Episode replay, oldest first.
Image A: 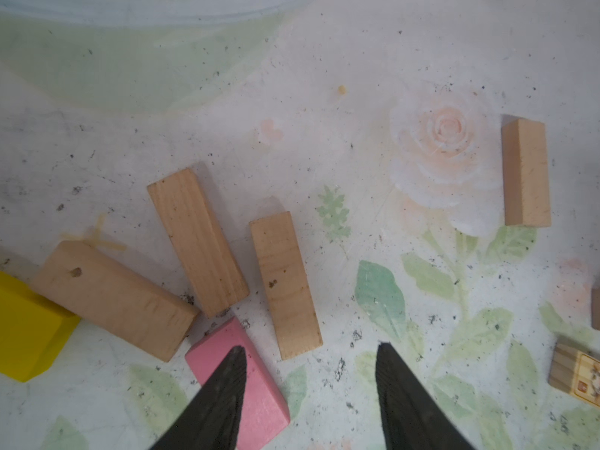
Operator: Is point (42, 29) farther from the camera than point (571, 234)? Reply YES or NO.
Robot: NO
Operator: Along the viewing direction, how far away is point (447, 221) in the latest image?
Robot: 17.9 cm
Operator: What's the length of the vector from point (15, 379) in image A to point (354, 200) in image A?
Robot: 20.5 cm
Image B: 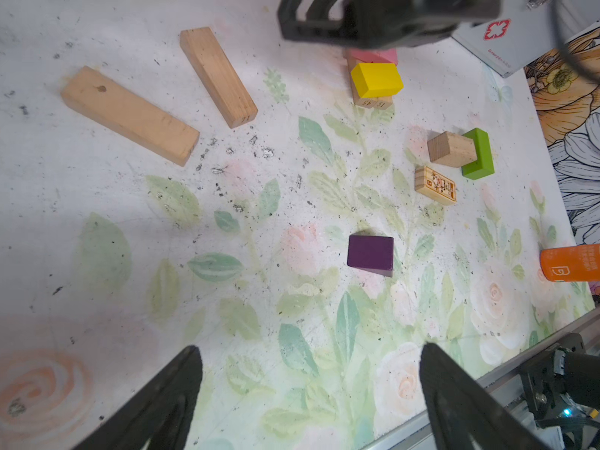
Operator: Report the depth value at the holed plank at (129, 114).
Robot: 17.2 cm
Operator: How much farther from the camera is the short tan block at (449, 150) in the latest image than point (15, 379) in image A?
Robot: 16.7 cm
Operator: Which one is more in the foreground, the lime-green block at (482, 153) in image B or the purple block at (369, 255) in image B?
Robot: The purple block
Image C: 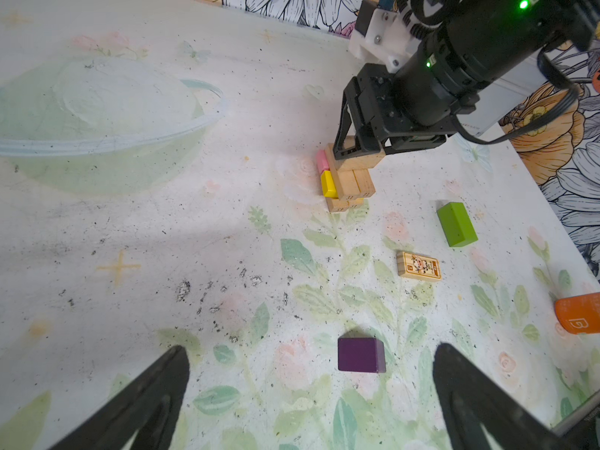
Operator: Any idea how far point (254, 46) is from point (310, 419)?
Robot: 50.4 cm
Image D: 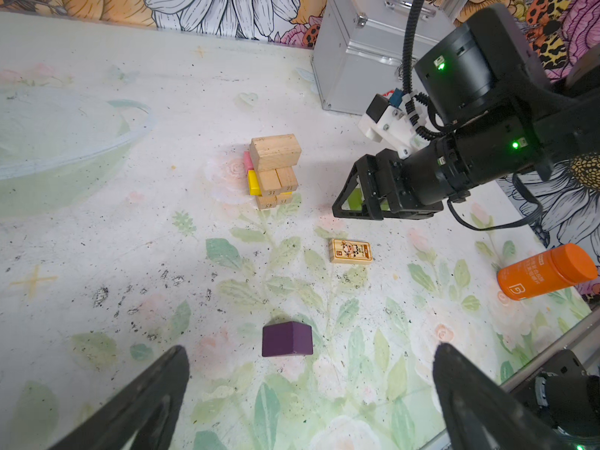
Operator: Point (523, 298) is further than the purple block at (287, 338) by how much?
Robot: 12.6 cm
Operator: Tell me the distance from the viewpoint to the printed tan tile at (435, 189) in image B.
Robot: 30.1 cm
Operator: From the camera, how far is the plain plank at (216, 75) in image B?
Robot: 20.4 cm
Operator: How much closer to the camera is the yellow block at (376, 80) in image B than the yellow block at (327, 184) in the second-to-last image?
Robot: 5.5 cm
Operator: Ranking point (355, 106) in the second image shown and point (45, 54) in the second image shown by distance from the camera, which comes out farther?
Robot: Point (355, 106) in the second image shown
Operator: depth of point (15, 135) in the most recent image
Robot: 32.2 cm
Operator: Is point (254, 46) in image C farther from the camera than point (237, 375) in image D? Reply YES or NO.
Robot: YES
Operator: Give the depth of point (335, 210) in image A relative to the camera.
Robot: 16.9 cm
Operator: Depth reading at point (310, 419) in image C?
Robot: 24.3 cm
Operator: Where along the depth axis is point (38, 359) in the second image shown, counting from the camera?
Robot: 14.5 cm
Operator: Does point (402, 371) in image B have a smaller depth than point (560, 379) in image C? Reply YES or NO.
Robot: YES
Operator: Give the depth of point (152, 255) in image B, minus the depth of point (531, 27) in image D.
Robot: -33.6 cm
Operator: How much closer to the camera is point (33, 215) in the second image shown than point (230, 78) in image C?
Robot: 23.0 cm
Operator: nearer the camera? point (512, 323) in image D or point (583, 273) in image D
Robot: Point (583, 273) in image D
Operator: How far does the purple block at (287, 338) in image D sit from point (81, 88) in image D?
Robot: 43.6 cm
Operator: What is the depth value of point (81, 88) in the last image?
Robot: 37.8 cm
